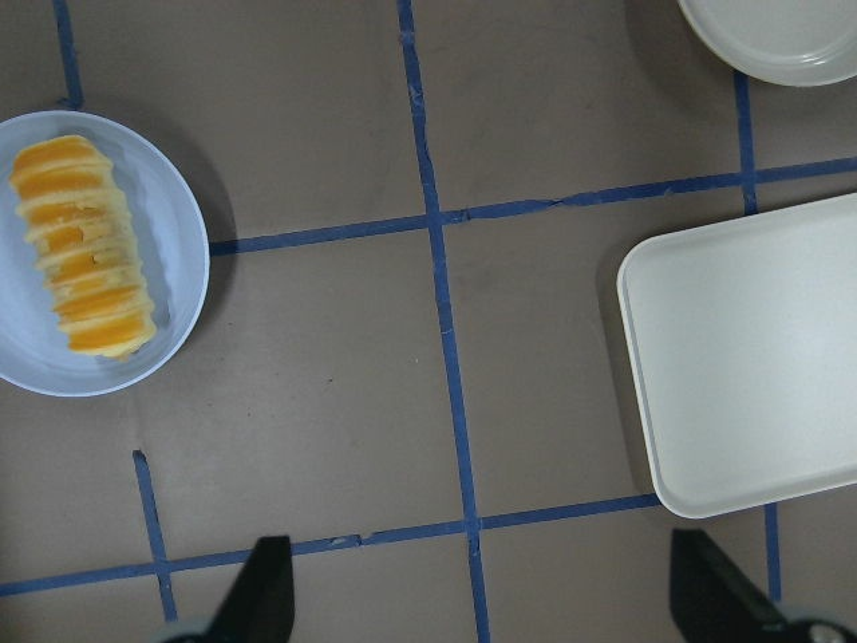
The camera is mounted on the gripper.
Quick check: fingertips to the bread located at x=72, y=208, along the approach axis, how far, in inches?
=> About 10.3in, forward only.
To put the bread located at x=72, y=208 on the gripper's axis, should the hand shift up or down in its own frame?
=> Go up.
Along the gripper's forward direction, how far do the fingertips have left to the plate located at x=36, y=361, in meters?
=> Close to 0.295m.
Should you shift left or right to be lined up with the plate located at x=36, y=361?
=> Going by the photo, left.
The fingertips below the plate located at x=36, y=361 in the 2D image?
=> Yes.
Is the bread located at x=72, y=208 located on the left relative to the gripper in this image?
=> yes
